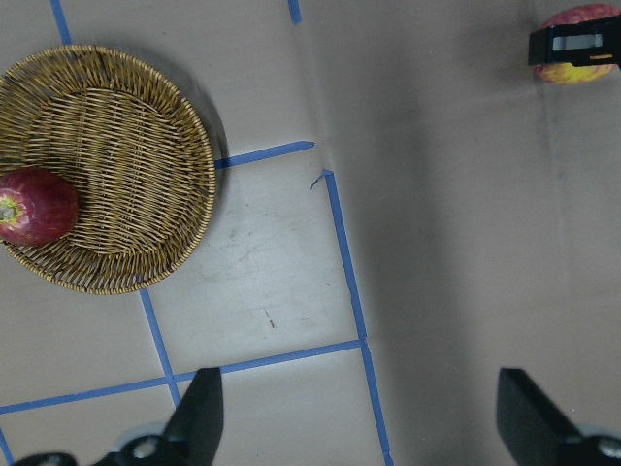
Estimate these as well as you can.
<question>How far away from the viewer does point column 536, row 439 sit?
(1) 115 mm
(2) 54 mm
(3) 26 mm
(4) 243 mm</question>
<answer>1</answer>
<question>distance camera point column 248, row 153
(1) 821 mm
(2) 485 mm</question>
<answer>2</answer>
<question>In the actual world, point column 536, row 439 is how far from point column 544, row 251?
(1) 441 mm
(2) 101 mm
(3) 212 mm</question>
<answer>1</answer>
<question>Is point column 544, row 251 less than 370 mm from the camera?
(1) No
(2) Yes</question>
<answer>1</answer>
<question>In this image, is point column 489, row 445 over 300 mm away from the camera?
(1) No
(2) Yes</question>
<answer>2</answer>
